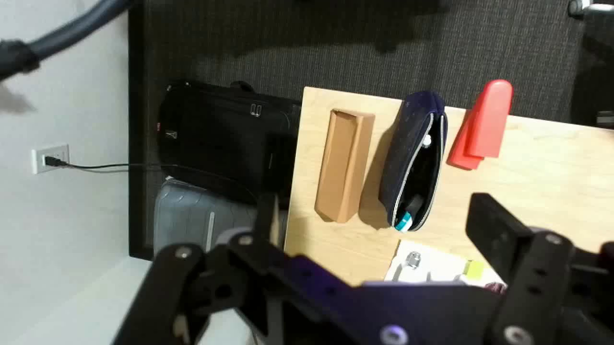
Distance from camera to pixel (91,235) minus distance to pixel (549,185): what is it?
Approx. 0.700 m.
depth of pixel (408,36)
Approx. 1.193 m.
Please tell me the depth of pixel (327,48) as seen from the camera.
Approx. 1.247 m.
Which is the more faraway one, pixel (135,91) or pixel (243,152)?
Pixel (135,91).
